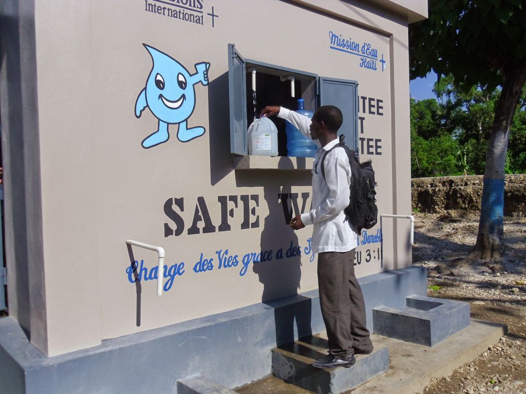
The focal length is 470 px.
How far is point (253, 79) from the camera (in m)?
3.63
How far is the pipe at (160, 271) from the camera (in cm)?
275.2
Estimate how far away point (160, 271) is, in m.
2.73
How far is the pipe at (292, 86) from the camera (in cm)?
395.1
